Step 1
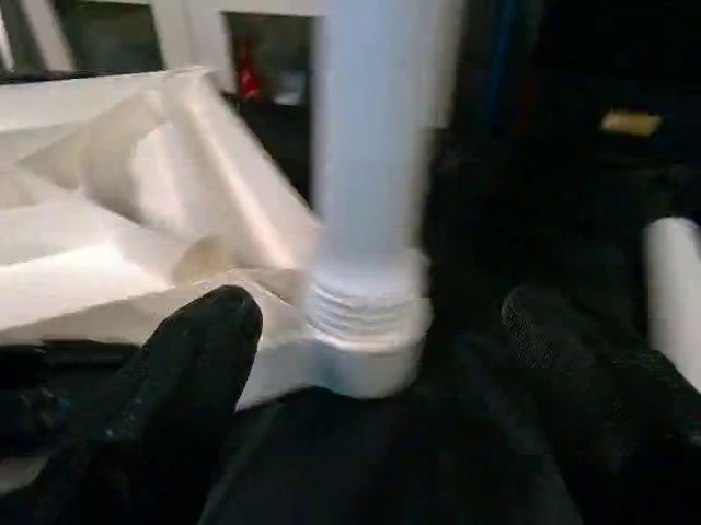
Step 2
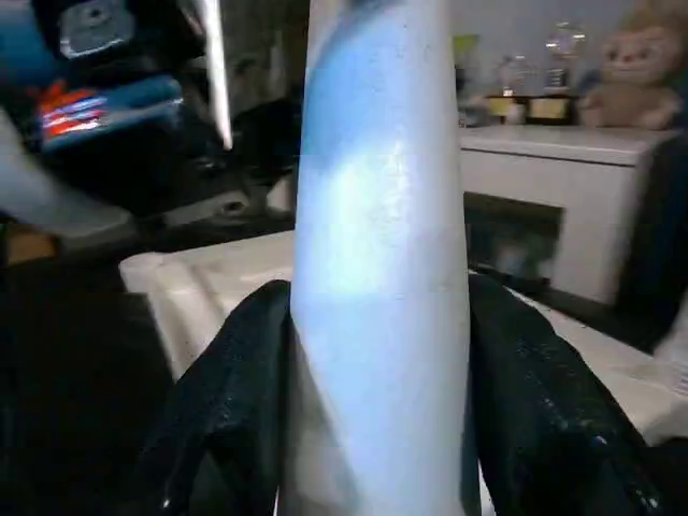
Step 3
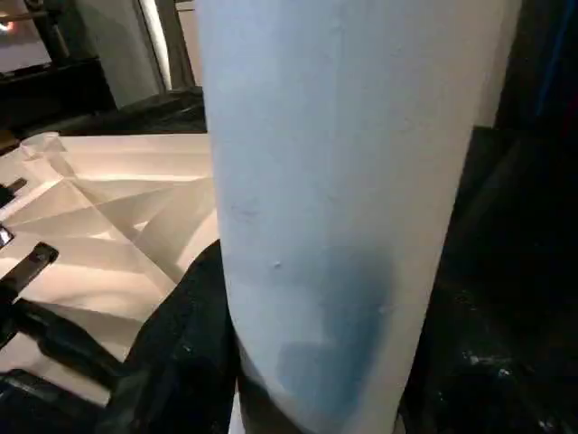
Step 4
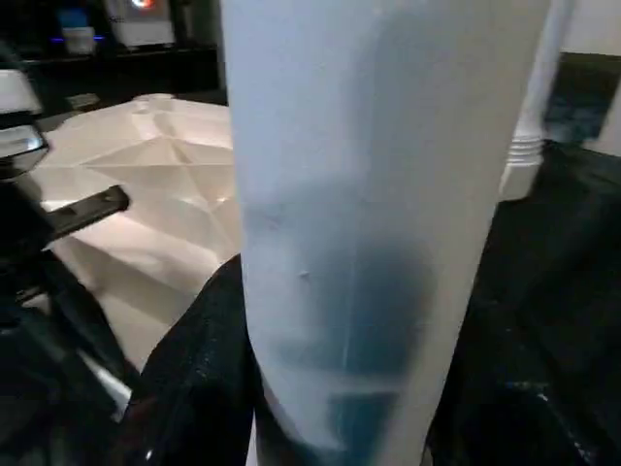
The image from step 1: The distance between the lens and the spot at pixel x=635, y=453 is 7cm.
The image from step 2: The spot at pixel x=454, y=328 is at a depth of 8cm.
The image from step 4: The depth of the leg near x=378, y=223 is 5cm.
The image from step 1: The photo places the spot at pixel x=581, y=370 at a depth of 9cm.
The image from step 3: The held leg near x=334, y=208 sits 5cm from the camera.
